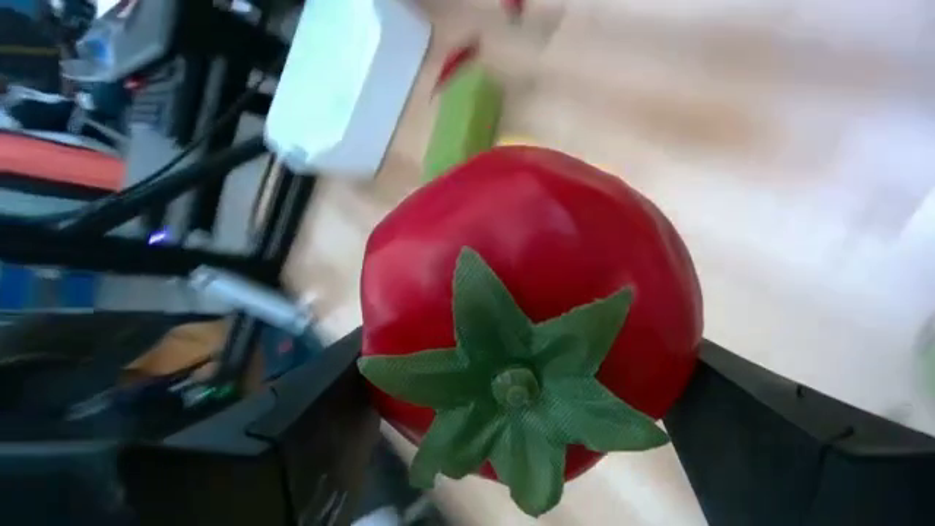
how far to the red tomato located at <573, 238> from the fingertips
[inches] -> approximately 1.7 inches
